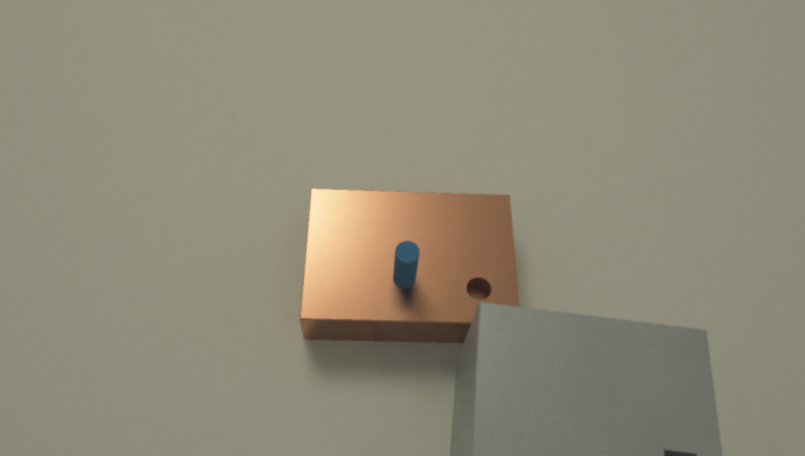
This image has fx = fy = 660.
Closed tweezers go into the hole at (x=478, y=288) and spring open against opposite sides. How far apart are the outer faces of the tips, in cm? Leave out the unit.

1.0

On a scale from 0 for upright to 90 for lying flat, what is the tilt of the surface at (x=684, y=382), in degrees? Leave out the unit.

90

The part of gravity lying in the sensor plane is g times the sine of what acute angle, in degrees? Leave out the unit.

30

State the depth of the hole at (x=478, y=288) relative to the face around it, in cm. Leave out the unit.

0.8

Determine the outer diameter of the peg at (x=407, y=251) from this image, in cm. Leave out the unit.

0.9

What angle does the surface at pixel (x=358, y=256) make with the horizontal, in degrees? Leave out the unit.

0

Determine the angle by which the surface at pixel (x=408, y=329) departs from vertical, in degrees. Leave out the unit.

0

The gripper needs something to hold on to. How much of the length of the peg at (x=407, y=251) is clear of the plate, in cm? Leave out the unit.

2.3

